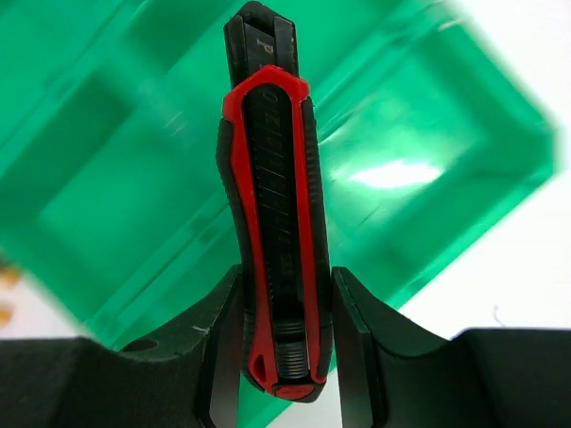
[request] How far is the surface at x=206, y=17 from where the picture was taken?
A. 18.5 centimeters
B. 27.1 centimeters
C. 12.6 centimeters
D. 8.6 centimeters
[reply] B. 27.1 centimeters
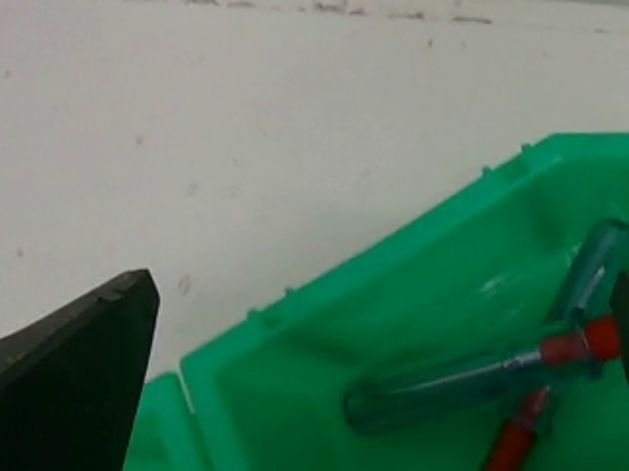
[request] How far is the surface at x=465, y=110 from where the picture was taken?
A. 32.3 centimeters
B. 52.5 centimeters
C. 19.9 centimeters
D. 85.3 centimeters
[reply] A. 32.3 centimeters
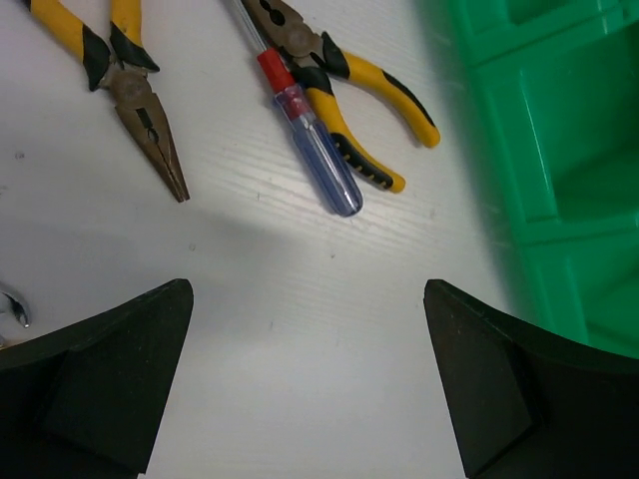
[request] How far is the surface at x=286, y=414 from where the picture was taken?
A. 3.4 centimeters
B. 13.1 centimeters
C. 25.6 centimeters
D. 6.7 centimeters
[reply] C. 25.6 centimeters
